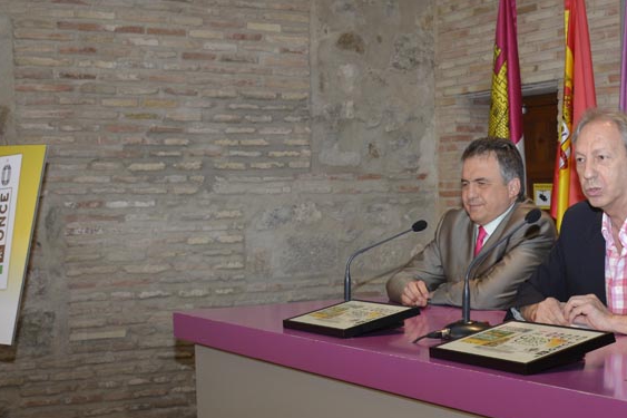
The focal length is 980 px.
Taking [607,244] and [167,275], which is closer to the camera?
[607,244]

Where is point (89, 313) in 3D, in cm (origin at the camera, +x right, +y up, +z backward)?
(-116, -55, -524)

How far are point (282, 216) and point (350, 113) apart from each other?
0.77m

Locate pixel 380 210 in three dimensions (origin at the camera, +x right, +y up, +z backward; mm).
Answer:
(411, -7, -5982)

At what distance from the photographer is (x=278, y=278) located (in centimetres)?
567

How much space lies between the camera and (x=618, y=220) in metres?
2.86

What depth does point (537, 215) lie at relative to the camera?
3.41 m

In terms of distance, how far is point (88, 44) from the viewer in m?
5.26

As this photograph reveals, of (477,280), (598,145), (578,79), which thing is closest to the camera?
(598,145)

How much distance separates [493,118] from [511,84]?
0.69 ft

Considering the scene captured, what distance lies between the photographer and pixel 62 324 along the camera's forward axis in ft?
17.0

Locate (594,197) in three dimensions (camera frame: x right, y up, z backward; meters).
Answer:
(0.82, 0.03, -2.81)

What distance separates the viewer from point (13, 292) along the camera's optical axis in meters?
3.48

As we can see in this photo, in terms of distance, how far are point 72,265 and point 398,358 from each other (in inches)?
133

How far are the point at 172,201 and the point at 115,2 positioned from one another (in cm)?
107

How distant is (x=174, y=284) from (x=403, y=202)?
1528 mm

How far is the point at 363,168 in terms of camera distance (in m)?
5.95

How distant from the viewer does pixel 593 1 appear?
496 cm

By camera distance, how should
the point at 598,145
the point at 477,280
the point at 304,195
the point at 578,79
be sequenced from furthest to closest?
the point at 304,195
the point at 578,79
the point at 477,280
the point at 598,145

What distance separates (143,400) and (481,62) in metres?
2.73

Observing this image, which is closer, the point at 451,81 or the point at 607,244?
the point at 607,244

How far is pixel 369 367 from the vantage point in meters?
2.26

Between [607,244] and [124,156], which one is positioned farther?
[124,156]
